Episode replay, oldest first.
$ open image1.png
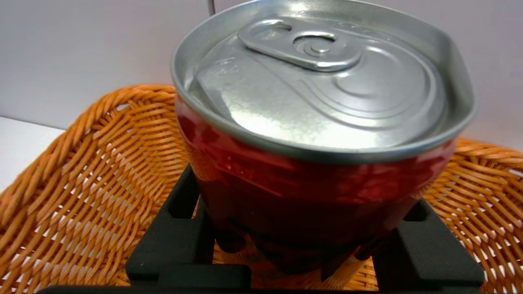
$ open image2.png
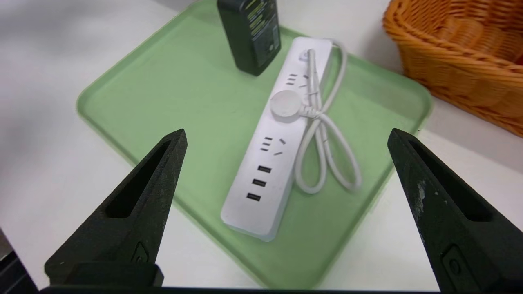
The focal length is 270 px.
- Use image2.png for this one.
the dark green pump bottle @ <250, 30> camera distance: 29 cm
